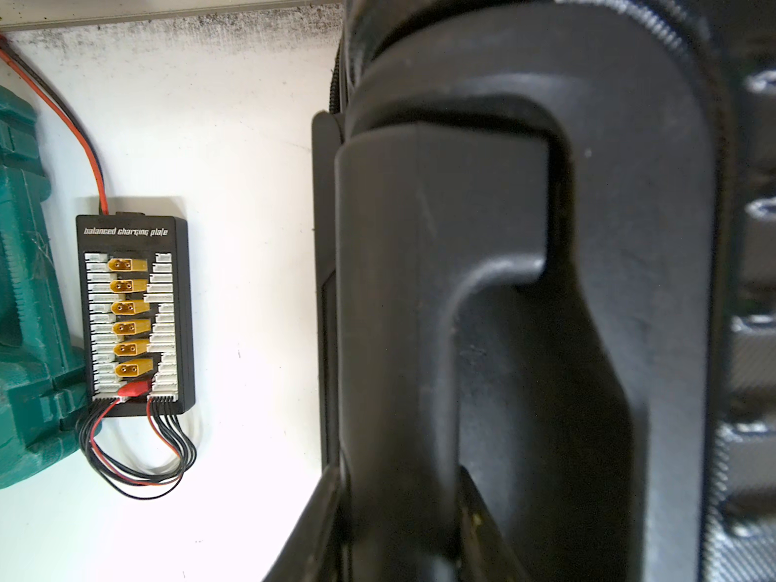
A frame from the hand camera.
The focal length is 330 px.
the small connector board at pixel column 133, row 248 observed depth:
9 inches
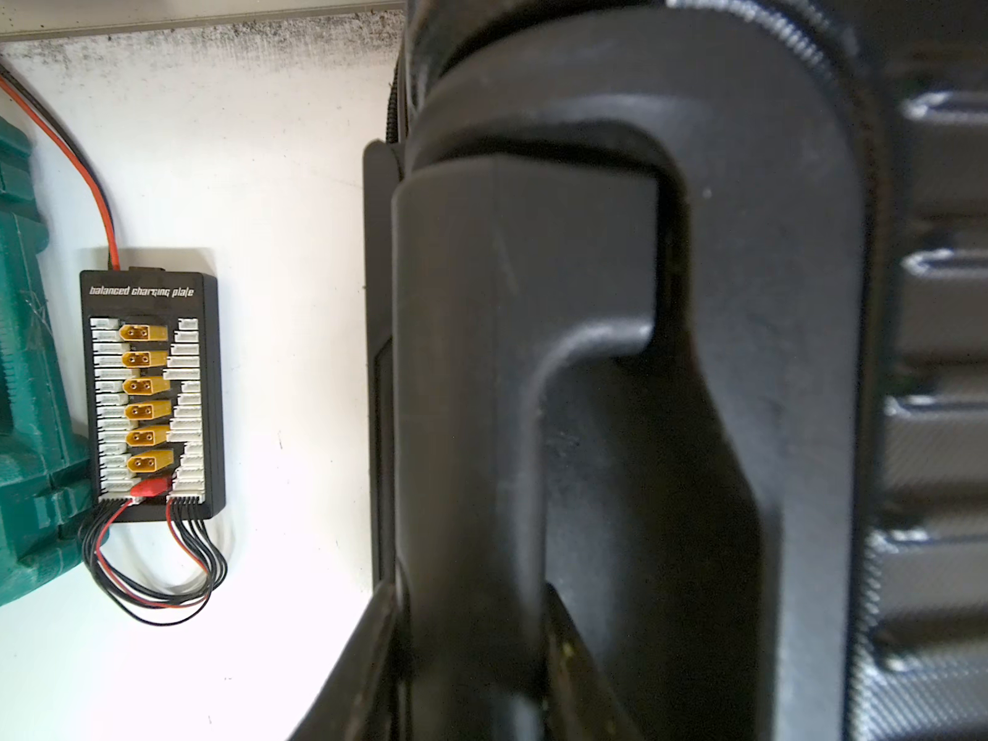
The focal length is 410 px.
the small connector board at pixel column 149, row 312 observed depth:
9 inches
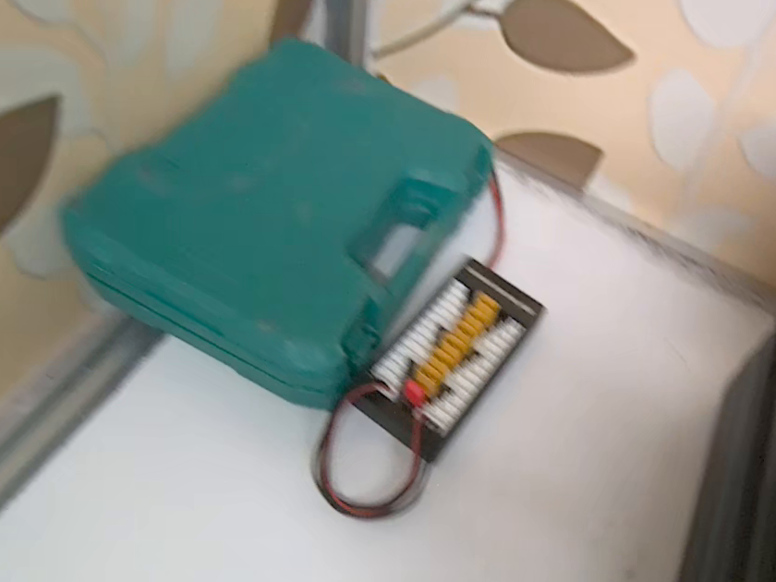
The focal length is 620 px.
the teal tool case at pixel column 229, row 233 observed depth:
14 inches
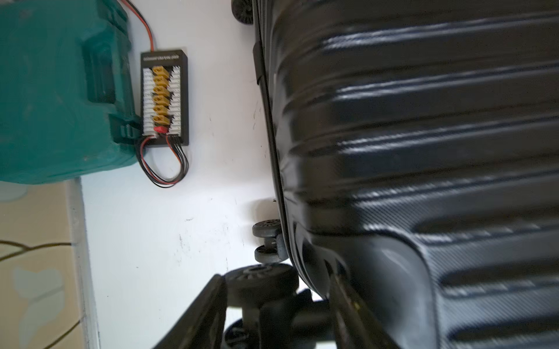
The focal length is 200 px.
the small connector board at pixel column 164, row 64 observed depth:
12 inches
